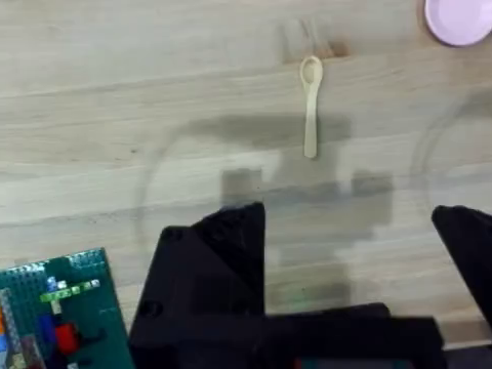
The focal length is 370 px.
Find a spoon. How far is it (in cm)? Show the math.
Pixel: (311, 66)
Edges: (311, 55), (311, 158)
Apparent span = 158 - 55 = 103 px
Physical span ≈ 11.3 cm
Distance = focal length × physical span / apparent span = 370 × 11.3 / 103 = 40.6 cm
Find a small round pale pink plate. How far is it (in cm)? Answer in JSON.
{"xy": [460, 19], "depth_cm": 40.5}
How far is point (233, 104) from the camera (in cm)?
41.6
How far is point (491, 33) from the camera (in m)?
0.412
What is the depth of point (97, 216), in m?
0.426
